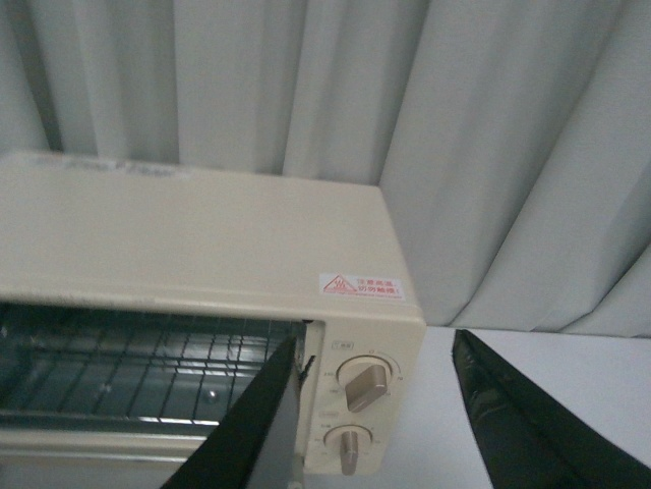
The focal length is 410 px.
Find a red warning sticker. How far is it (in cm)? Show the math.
Position in the image: (351, 285)
Edges: (320, 282), (403, 290)
Size in the image = √((403 − 320)² + (290 − 282)²) = 83 px
True size ≈ 5.7 cm
Depth = focal length × true size / size in the image = 410 × 5.7 / 83 = 28.2 cm
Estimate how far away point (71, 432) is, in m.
0.314
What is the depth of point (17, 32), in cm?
34.3
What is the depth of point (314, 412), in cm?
29.2
